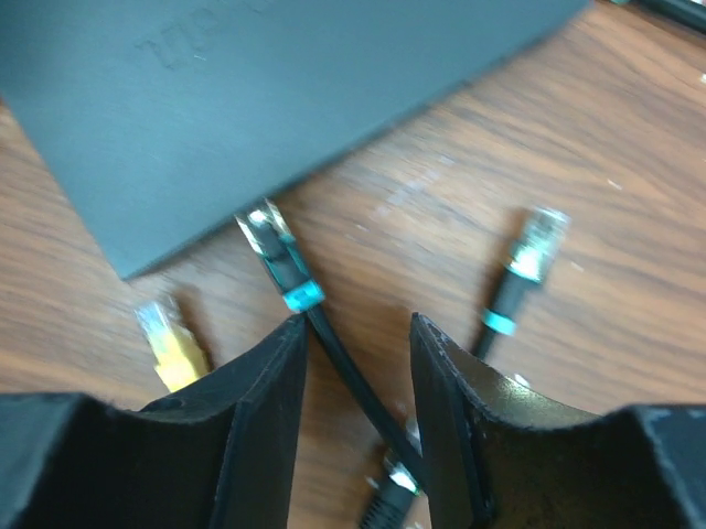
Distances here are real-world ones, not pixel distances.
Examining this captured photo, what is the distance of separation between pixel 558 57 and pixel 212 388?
0.153 m

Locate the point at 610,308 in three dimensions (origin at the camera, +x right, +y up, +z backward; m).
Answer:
(0.093, -0.014, -0.161)

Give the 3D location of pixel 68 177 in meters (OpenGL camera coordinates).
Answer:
(-0.085, 0.027, -0.125)

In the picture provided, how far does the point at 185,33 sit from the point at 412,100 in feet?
0.215

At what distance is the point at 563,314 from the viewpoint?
16.0cm

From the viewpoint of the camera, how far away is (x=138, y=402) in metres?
0.156

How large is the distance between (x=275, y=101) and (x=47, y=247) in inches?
3.81

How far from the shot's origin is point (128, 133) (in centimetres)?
12.3

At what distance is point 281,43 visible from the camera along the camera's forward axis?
12.0cm

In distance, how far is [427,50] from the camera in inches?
4.86

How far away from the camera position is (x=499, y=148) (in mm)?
152

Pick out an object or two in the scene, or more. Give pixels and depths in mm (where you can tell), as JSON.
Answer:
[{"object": "teal band", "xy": [303, 297]}, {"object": "dark grey switch box", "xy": [276, 99], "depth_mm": 123}]

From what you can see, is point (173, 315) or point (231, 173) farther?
point (173, 315)

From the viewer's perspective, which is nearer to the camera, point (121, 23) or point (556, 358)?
point (121, 23)

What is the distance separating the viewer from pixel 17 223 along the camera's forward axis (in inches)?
5.79

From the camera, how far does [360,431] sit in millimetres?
162

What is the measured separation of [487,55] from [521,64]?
0.033 meters
